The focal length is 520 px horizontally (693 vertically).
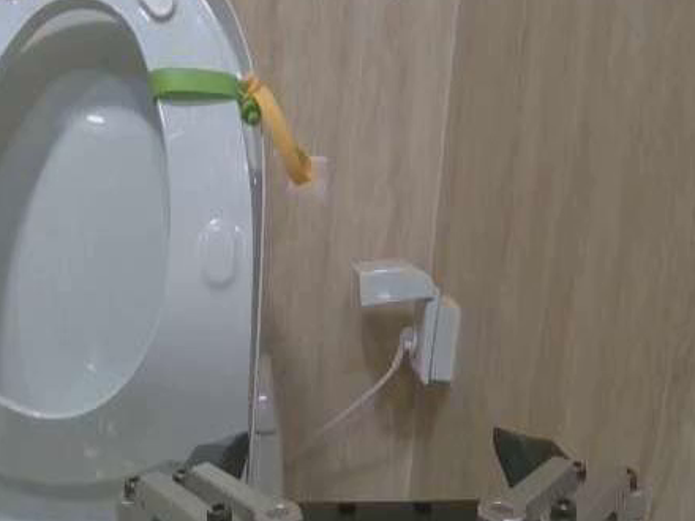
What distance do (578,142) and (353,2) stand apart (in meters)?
0.433

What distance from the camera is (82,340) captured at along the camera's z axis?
519 mm

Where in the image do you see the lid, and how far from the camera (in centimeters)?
(49,188), 52.3 centimeters

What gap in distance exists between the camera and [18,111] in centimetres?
50.4

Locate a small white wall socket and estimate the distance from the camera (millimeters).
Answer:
(443, 341), 717 millimeters

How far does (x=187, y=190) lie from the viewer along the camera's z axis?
0.458 meters

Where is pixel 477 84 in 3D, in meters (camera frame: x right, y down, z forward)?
(0.188, -0.190, 0.747)

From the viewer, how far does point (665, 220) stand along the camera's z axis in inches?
14.39

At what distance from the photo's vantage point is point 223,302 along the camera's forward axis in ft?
1.393

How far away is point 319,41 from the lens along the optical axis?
2.598 ft

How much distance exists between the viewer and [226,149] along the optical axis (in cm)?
46.6

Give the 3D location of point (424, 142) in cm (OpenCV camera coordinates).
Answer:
(11.8, -13.5, 79.9)

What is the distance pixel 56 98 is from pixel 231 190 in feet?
0.702

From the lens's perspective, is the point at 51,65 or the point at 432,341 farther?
the point at 432,341

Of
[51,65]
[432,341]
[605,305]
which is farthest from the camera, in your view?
[432,341]

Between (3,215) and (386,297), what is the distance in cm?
45.5

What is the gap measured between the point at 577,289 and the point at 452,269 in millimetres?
306

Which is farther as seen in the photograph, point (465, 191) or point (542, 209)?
point (465, 191)

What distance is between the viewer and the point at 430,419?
2.469 ft
